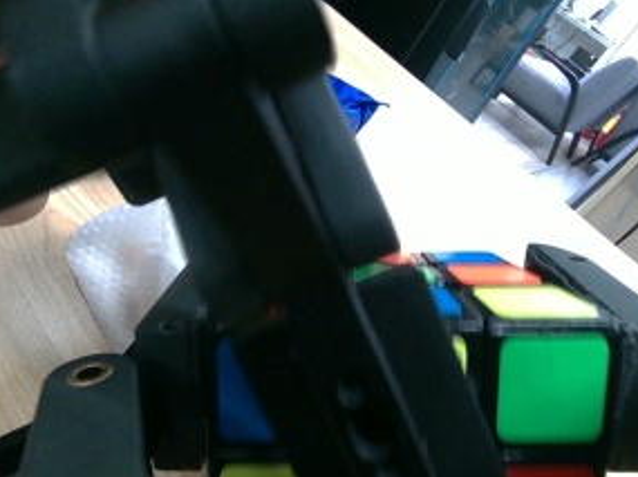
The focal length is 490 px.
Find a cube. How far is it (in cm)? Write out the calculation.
Pixel: (531, 361)
Edge pixels: (552, 334), (552, 444)
Span in the image = 444 − 334 = 110 px
True span ≈ 1.7 cm
Depth = focal length × true span ÷ span in the image = 490 × 1.7 ÷ 110 = 7.6 cm
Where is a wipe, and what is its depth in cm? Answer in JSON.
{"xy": [119, 258], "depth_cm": 18.7}
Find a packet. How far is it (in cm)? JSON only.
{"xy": [359, 104], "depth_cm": 32.8}
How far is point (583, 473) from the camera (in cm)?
7.1
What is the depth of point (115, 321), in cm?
16.8
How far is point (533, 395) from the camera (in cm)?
7.0
